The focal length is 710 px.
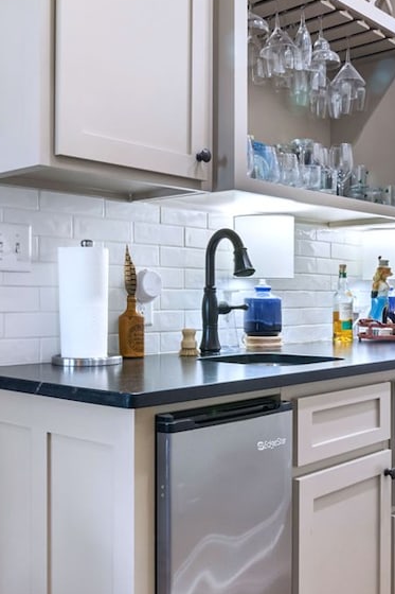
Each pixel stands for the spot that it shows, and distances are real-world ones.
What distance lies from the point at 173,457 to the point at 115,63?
90 centimetres

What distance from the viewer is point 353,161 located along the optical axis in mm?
2776

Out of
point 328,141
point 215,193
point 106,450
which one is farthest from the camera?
point 328,141

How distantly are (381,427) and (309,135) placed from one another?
138 centimetres

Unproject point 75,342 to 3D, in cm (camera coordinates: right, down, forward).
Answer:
(-29, 11, 174)

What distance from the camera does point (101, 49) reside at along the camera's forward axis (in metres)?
1.59

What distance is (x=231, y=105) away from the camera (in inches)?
73.4

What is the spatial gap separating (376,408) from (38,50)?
1.20 metres

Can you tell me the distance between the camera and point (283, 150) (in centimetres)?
241

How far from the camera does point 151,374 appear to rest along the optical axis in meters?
1.58

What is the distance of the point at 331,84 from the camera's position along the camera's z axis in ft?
8.66

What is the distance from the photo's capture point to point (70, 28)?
1.53 m

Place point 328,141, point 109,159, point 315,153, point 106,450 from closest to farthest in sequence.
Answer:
1. point 106,450
2. point 109,159
3. point 315,153
4. point 328,141

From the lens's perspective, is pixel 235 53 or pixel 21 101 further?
pixel 235 53

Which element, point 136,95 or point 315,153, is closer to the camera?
point 136,95

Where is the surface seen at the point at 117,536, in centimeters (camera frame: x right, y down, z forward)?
(-14, 43, 128)

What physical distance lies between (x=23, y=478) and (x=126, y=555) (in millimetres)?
360

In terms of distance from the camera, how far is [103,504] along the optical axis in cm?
132

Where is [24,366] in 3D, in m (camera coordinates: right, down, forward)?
(-0.41, 0.17, 1.74)

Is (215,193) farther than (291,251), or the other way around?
(291,251)

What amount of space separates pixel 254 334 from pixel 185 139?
2.57 ft

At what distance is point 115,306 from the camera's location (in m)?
2.04

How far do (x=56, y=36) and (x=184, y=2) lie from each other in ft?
1.41
